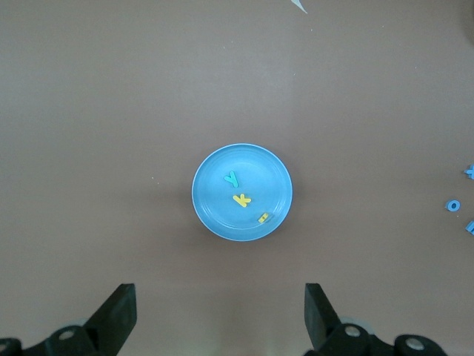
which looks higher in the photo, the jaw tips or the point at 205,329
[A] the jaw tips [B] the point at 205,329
[A]
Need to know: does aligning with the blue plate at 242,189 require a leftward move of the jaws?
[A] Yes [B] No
[B]
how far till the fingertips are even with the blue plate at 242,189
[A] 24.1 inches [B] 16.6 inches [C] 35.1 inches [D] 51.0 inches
[B]
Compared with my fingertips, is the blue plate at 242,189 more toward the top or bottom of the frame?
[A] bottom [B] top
[B]
